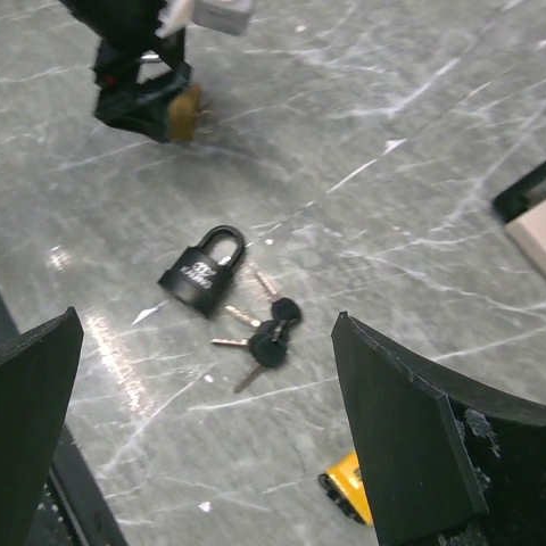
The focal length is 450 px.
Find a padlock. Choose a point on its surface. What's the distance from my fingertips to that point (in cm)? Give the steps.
Where the fingertips would meet: at (204, 326), depth ≈ 14.9 cm
Padlock: at (198, 281), depth ≈ 40.6 cm
Ahead = object depth - fingertip depth = 40.6 - 14.9 = 25.7 cm
Right of the fingertips ≈ -1.5 cm
Down from the fingertips ≈ -0.9 cm
Distance = √(ahead² + right² + down²) = √(25.7² + (-1.5)² + (-0.9)²) = 25.8 cm
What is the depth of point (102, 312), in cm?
43.8
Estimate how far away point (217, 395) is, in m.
0.403
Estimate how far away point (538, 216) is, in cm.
38.6
